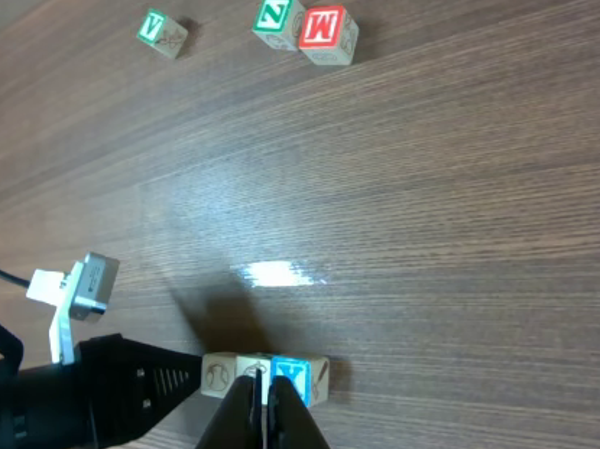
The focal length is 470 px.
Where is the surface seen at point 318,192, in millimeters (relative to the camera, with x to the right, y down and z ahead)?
(13, -24, 350)

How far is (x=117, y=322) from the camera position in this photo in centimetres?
43.0

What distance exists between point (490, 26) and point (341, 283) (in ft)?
0.64

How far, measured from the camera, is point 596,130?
0.901 ft

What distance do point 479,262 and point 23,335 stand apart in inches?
18.72

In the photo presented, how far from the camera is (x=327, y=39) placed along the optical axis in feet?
1.09

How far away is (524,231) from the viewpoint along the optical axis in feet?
0.93

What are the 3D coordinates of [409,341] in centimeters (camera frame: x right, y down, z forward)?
(6.9, 7.5, 30.5)

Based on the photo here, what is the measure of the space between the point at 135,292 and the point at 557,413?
337 millimetres

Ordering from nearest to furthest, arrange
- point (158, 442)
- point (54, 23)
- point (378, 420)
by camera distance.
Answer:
point (378, 420) < point (158, 442) < point (54, 23)

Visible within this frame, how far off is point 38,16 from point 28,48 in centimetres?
4.3

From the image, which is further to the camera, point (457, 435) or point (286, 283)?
point (286, 283)

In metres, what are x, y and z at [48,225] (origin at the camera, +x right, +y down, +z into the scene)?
(-0.283, 0.002, 0.505)

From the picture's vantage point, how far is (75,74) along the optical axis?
523 mm

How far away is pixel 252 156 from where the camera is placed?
385 millimetres

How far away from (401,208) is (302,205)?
0.07 metres

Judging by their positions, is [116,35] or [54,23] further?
[54,23]

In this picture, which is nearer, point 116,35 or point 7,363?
point 7,363

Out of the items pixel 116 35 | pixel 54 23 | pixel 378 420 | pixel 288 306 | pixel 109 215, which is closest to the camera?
pixel 378 420

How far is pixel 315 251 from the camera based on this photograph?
34.4 centimetres

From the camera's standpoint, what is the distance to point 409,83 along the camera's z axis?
33.0 cm

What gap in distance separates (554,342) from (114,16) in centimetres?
51.0

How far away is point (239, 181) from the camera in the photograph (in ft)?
1.27
